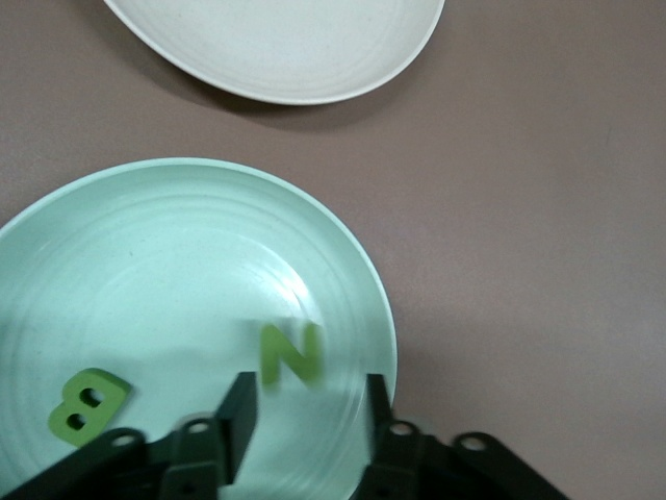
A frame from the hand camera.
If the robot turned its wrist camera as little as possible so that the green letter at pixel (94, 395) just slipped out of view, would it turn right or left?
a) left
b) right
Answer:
b) right
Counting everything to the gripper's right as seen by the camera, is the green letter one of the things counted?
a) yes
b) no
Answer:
b) no
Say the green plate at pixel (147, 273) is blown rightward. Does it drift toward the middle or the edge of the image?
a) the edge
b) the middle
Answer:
b) the middle
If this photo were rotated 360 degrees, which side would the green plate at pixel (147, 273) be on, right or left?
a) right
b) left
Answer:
b) left
